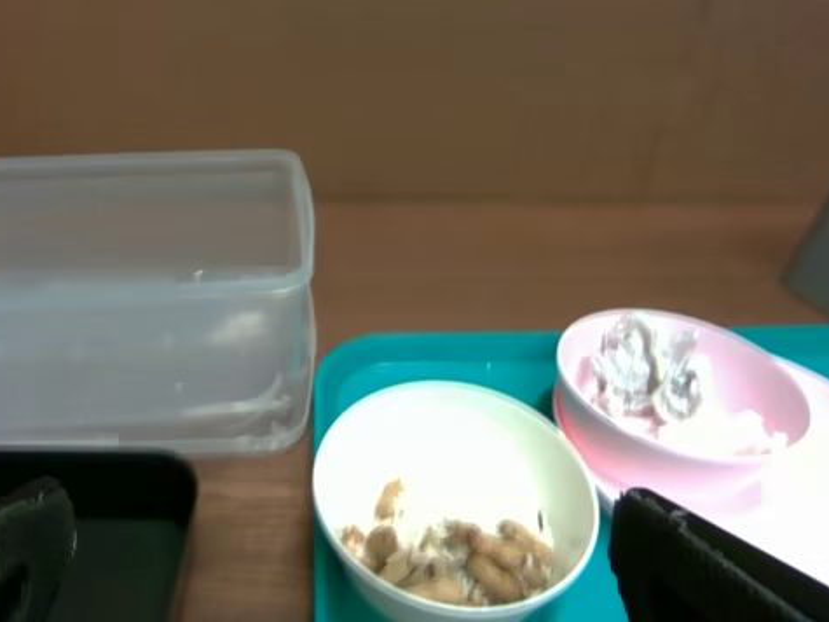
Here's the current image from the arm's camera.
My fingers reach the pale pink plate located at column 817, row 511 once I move 24 centimetres to the right, 14 centimetres down and 14 centimetres forward.
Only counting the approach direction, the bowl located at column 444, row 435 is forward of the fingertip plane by 16 centimetres.
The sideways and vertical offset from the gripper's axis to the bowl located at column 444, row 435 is 5 centimetres to the right and 12 centimetres down.
